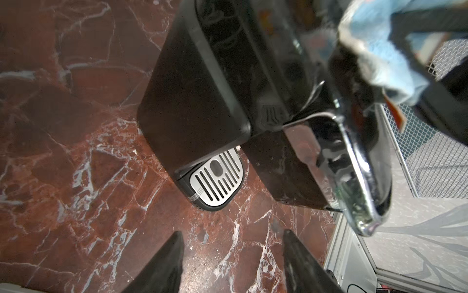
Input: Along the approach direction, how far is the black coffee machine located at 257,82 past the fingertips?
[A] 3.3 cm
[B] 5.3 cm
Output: A
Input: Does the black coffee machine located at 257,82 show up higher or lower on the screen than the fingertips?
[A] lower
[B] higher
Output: B
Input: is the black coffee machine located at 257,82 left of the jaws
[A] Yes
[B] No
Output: B
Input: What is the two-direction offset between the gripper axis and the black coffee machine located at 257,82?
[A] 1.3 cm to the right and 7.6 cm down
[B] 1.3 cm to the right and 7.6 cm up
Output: B
